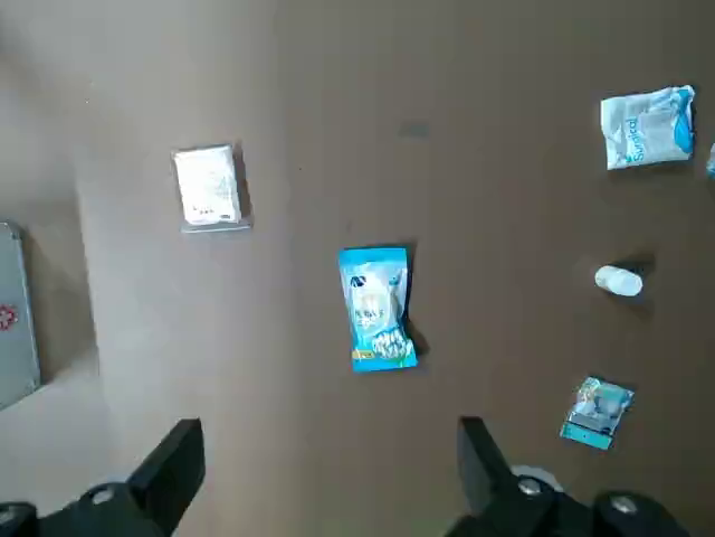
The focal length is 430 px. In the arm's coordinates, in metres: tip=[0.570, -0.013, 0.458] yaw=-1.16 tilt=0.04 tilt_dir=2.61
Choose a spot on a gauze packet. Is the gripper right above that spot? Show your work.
Gauze packet: at (373, 273)
Where the gripper would land: (364, 264)
Error right in the picture ≈ 0.012 m
Error up in the picture ≈ -0.012 m
Picture right, in the arm's axes = (cos(yaw), sin(yaw)) = (cos(-1.16), sin(-1.16)) = (0.399, -0.917)
Picture up, in the arm's axes = (-sin(yaw), cos(yaw)) = (0.917, 0.399)
Move = error right * picture right + error up * picture up = 0.012 * (0.399, -0.917) + (-0.012) * (0.917, 0.399) = (-0.006, -0.016) m
Target = tip + move = (0.570, -0.013) + (-0.006, -0.016) = (0.564, -0.029) m
Distance to move = sqrt((-0.006)^2 + (-0.016)^2) = 0.017 m
Lined up (within 0.02 m)? 0.017 < 0.02, so yes
